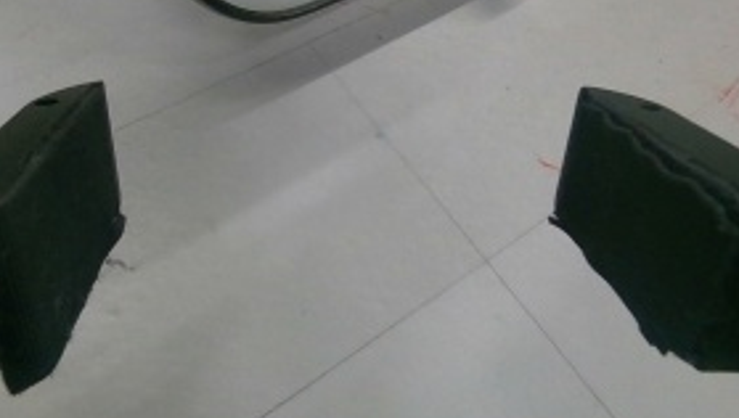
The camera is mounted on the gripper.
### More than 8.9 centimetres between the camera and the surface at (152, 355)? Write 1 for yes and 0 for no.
1

